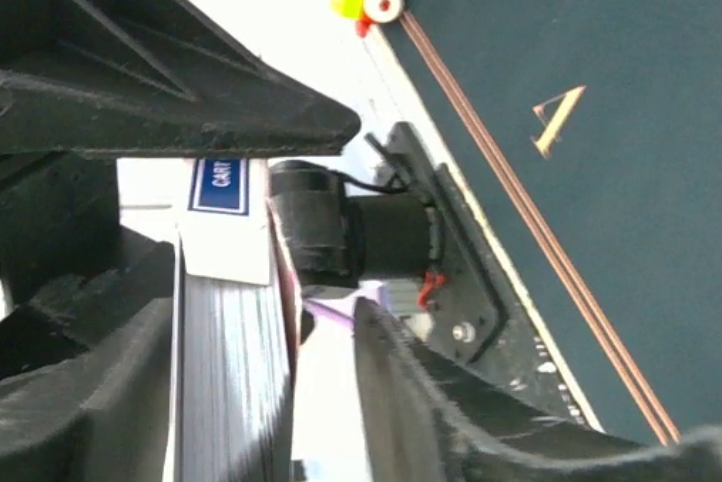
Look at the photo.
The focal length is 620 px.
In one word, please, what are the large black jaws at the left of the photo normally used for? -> Gripping
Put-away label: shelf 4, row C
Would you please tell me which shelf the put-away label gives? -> Shelf 4
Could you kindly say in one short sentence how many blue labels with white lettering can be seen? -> There is one blue label with white lettering.
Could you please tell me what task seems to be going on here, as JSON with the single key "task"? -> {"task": "holding a small pack of thin layers in a gripper"}
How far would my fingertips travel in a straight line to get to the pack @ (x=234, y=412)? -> 33 mm.
